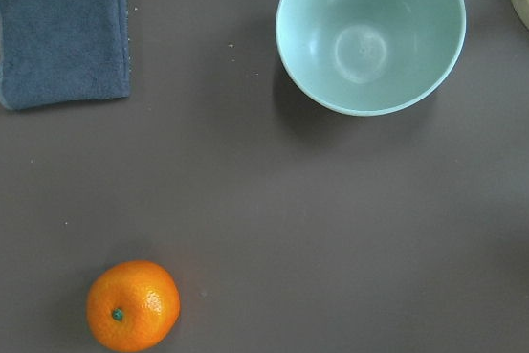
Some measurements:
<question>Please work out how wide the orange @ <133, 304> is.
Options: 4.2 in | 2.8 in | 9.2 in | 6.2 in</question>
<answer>2.8 in</answer>
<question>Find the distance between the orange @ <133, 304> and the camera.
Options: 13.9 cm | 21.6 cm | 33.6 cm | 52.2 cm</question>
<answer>33.6 cm</answer>
